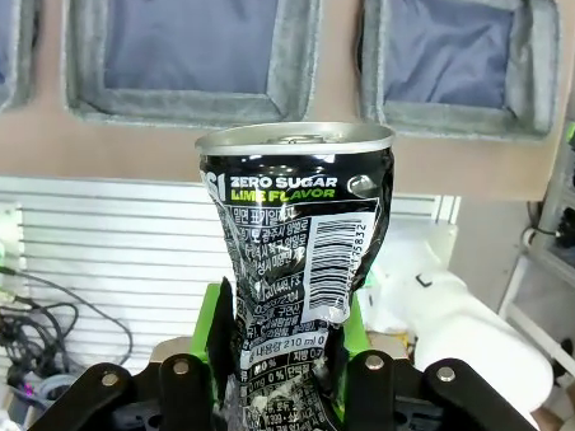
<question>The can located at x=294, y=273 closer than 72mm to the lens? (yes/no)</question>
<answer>no</answer>
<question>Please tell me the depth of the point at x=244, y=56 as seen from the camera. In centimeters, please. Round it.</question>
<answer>roughly 55cm</answer>
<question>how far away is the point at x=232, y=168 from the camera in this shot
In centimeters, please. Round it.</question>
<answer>roughly 11cm</answer>
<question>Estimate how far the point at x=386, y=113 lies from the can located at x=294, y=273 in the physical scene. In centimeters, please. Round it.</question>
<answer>roughly 53cm</answer>
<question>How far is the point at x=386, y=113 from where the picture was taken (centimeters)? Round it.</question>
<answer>roughly 60cm</answer>
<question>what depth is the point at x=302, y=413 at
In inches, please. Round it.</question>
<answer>roughly 5in</answer>
